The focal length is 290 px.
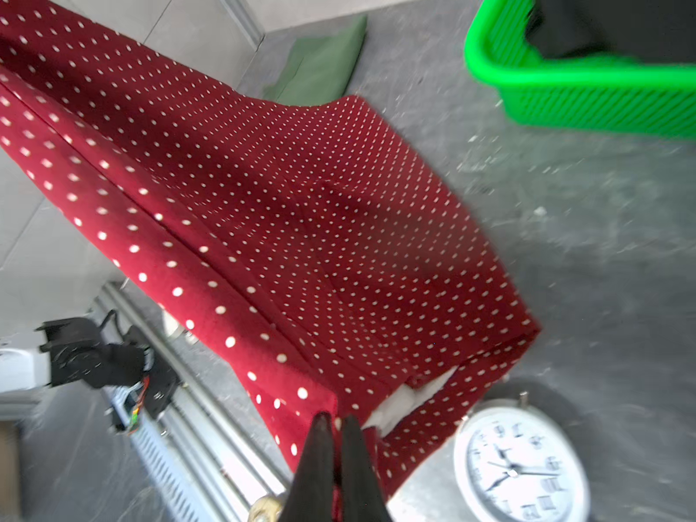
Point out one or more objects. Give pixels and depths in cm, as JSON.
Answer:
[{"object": "white alarm clock", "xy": [518, 466], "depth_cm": 22.2}]

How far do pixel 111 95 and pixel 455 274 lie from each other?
0.311 m

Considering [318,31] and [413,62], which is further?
[318,31]

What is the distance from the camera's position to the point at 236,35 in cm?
77.6

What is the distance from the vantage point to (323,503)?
62 mm

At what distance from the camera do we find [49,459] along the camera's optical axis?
1.786ft

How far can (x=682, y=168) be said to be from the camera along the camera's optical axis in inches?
10.68

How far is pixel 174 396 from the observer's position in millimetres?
455

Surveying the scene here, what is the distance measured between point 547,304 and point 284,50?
72.7 centimetres

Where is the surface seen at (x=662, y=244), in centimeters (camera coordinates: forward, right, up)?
(26.0, 26.7, 1.3)

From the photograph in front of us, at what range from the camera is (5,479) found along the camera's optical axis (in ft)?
1.751

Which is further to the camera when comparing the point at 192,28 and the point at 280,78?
the point at 192,28

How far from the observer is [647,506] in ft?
0.705

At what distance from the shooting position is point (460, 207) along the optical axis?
0.345 meters

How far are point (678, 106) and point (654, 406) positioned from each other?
8.68 inches

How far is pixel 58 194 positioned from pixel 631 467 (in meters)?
0.387

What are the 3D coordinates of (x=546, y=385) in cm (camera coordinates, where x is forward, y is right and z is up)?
(26.1, 17.2, -10.1)

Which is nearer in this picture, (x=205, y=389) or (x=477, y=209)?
(x=477, y=209)
